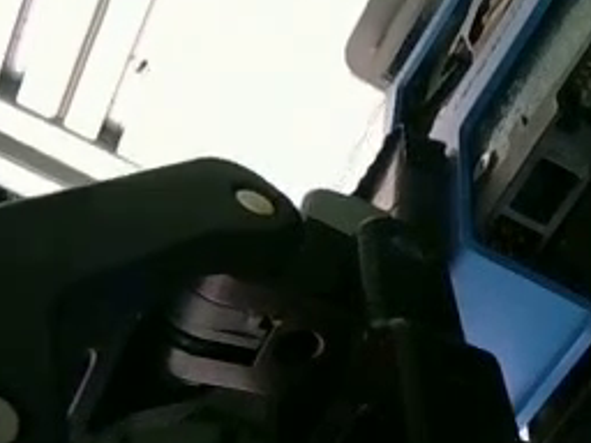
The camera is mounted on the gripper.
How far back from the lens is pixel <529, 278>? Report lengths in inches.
4.4in
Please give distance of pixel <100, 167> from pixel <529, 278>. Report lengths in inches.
10.9in
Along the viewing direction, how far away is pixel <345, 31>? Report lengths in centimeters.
32.9cm
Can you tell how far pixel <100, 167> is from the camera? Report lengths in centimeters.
36.9cm
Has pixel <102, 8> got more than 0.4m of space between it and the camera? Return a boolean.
false
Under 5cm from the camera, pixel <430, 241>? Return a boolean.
false
